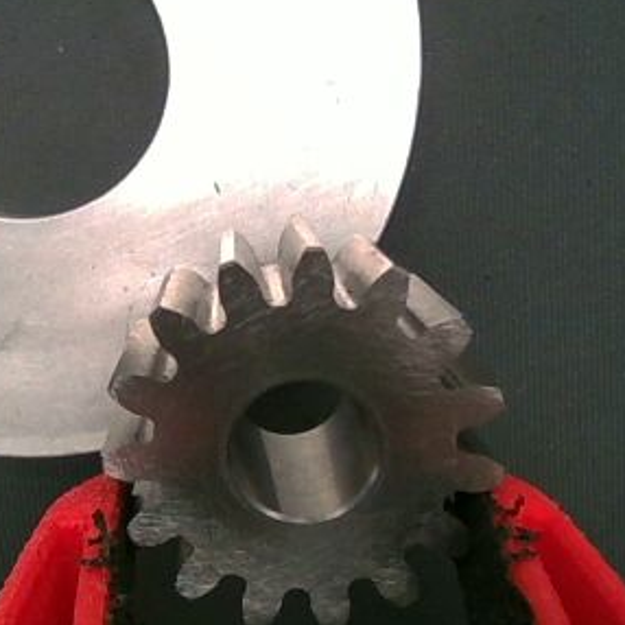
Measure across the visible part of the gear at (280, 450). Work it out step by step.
True span ≈ 4.1 cm
Opposite edges: (180, 589), (408, 274)
Span in pixels = √((408 − 180)² + (589 − 274)²) = 389 px
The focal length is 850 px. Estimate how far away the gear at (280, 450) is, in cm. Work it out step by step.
Depth = focal length × true span ÷ span in pixels = 850 × 4.1 ÷ 389 = 9.0 cm
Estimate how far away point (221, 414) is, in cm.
8.3
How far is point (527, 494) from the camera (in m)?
0.085
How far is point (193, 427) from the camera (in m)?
0.084
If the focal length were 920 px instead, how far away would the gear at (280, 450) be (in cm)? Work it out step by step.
Depth = focal length × true span ÷ span in pixels = 920 × 4.1 ÷ 389 = 9.7 cm
